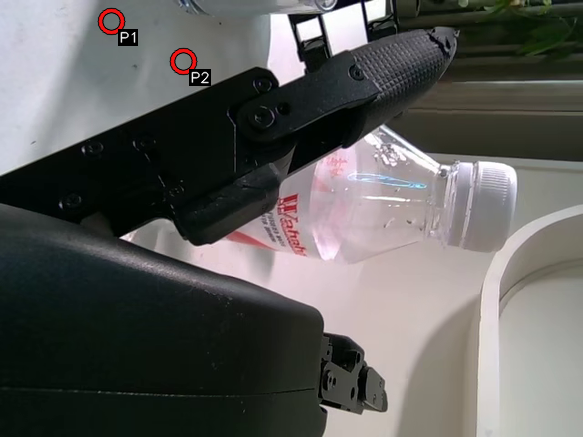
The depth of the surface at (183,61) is 21.3 cm.
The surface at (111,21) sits 16.7 cm from the camera.
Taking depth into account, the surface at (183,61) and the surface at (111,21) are 5.0 cm apart.
